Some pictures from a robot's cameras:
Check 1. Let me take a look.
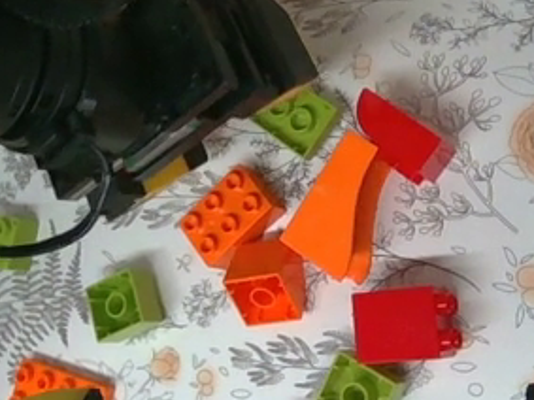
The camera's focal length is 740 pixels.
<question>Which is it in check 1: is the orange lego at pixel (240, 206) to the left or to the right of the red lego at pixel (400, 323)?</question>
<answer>left</answer>
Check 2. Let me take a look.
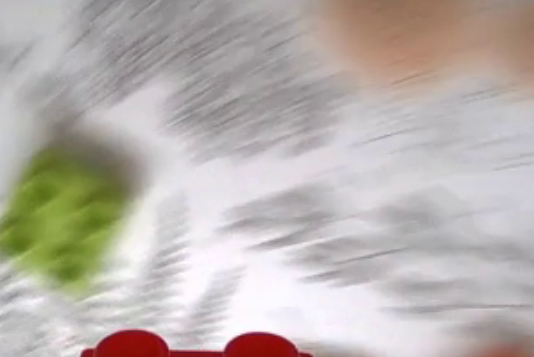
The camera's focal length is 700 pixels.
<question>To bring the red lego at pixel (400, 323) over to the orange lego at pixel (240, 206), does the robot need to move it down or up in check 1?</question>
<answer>up</answer>
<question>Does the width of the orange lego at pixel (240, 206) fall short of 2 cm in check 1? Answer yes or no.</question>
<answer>no</answer>
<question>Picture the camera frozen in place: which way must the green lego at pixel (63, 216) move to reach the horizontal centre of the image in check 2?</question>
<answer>right</answer>
